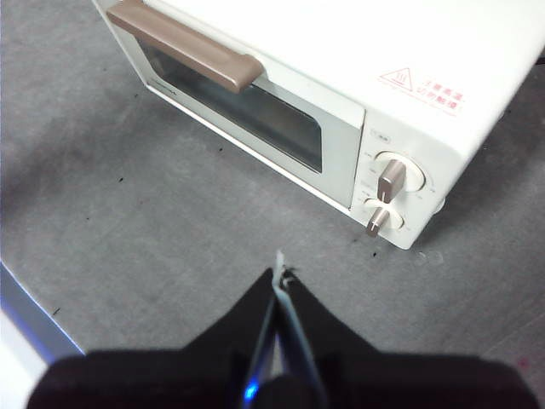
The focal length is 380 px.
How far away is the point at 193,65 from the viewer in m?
0.27

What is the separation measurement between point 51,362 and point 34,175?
0.732 ft

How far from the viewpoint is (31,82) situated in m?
0.53

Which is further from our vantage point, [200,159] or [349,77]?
[200,159]

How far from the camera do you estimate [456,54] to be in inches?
9.18

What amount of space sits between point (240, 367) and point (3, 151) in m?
0.55

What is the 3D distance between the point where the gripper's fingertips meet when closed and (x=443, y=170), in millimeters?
145

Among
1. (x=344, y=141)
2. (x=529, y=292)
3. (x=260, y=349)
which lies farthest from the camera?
(x=529, y=292)

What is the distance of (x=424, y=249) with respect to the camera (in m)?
0.39

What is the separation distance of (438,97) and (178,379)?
0.714 feet

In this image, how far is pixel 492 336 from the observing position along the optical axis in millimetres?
352

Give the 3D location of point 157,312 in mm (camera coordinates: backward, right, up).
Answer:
(-388, -123, -110)

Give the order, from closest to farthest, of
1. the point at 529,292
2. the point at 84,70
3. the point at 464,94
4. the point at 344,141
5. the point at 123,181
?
the point at 464,94
the point at 344,141
the point at 529,292
the point at 123,181
the point at 84,70

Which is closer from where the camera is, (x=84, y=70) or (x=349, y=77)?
(x=349, y=77)

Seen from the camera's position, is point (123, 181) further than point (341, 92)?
Yes

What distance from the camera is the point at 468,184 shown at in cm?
41.3

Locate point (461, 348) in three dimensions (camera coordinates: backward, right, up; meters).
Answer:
(-0.350, 0.165, -0.132)

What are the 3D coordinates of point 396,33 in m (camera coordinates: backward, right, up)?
(-0.245, 0.074, 0.108)

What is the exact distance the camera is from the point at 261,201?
429 millimetres

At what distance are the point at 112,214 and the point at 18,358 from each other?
6.62 inches

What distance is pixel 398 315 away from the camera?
36.7 centimetres

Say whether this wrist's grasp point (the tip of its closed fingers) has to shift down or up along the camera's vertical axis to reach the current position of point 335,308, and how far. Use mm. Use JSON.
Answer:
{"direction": "down", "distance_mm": 77}

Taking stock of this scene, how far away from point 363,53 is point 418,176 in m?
0.09

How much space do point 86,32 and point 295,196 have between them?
0.41 metres

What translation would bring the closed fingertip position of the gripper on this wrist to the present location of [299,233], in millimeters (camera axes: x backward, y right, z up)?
(-276, 22, -6)

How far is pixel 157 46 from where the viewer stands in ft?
0.94

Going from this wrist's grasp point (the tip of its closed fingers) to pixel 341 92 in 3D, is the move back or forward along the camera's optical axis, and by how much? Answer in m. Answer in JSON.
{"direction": "forward", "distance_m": 0.103}
